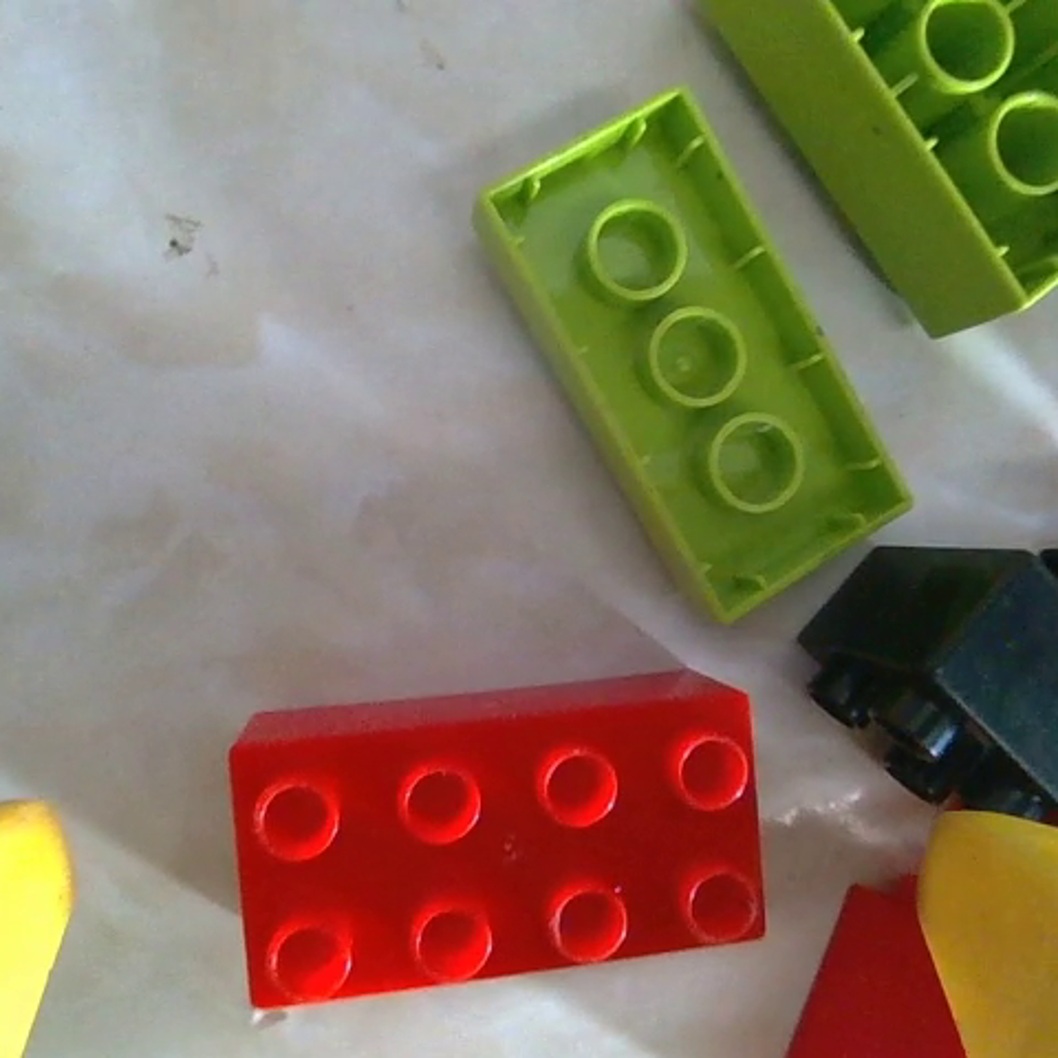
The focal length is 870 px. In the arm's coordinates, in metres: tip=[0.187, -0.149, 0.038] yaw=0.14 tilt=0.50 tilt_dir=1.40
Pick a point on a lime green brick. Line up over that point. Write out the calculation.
Lime green brick: at (651, 287)
Spot straight below the gripper: (486, 834)
Error right in the picture ≈ 0.023 m
Error up in the picture ≈ 0.067 m
Picture right, in the arm's axes = (cos(yaw), sin(yaw)) = (cos(0.14), sin(0.14)) = (0.990, 0.140)
Picture up, in the arm's axes = (-sin(yaw), cos(yaw)) = (-0.140, 0.990)
Move = error right · picture right + error up · picture up = 0.023 · (0.990, 0.140) + 0.067 · (-0.140, 0.990) = (0.013, 0.070) m
New position = tip + move = (0.187, -0.149) + (0.013, 0.070) = (0.200, -0.079) m
Length of the move = √(0.013² + 0.070²) = 0.071 m
Already lined up (within 0.02 m)? 0.071 ≥ 0.02, so no
